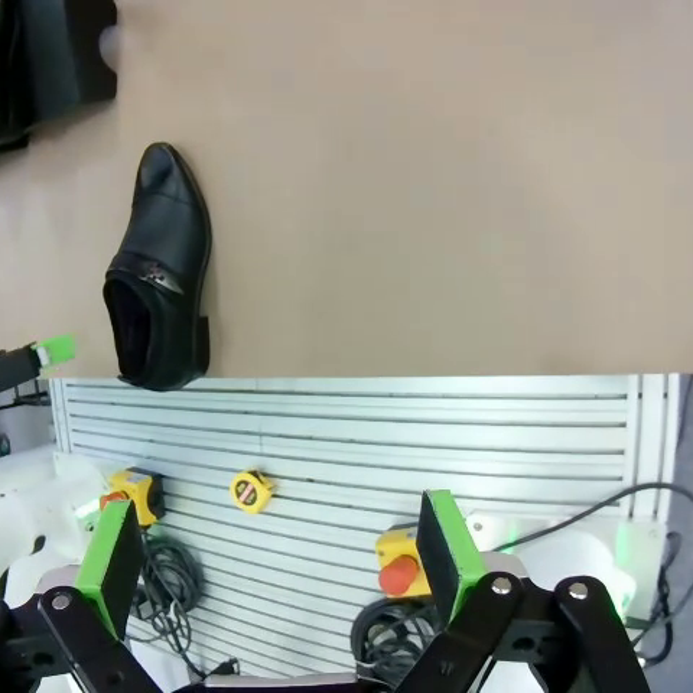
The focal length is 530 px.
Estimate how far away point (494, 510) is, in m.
0.560
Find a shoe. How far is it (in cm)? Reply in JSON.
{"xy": [153, 280], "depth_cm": 51.5}
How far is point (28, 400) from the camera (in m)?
2.277
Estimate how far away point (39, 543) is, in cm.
80.5
